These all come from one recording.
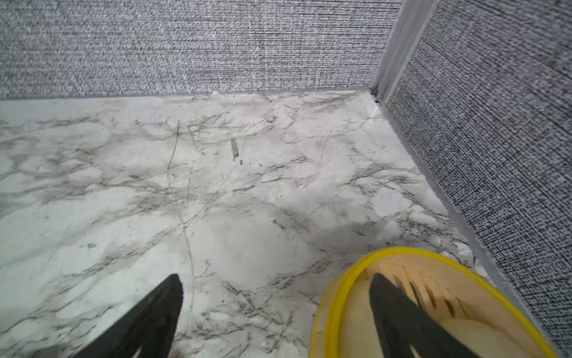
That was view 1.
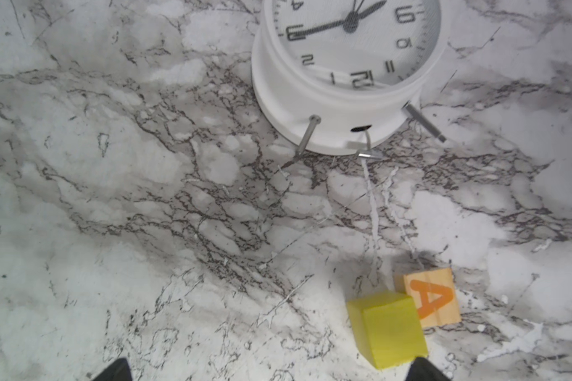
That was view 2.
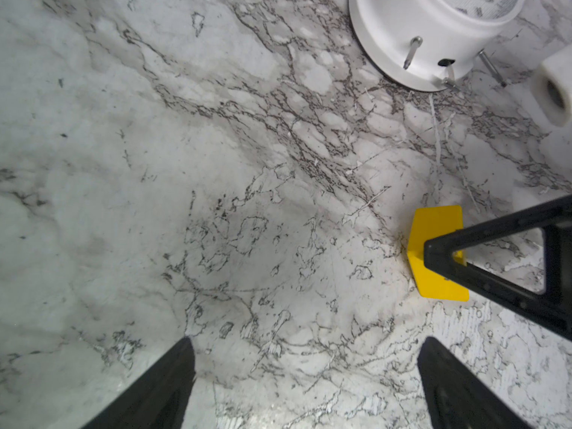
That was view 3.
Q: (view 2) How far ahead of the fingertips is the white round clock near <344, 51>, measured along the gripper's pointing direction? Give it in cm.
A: 11.7 cm.
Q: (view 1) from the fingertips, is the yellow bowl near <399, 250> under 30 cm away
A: Yes.
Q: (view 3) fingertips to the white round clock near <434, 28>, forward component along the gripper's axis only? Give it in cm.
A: 12.5 cm.
